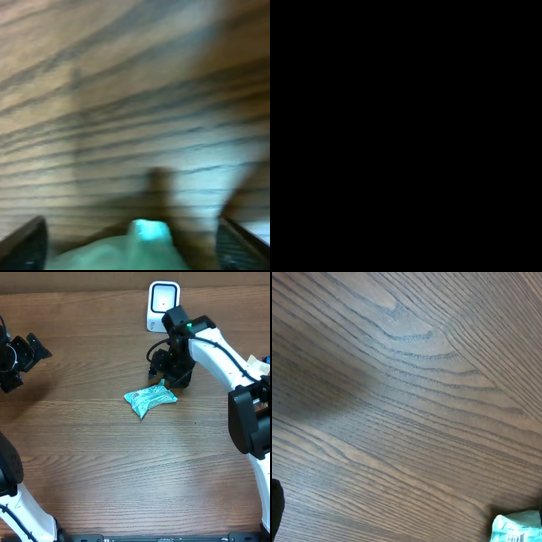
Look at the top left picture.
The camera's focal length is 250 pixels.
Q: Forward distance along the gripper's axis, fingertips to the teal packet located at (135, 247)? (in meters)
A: 0.009 m.
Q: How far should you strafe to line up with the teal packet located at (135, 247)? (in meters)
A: Right: 0.002 m.
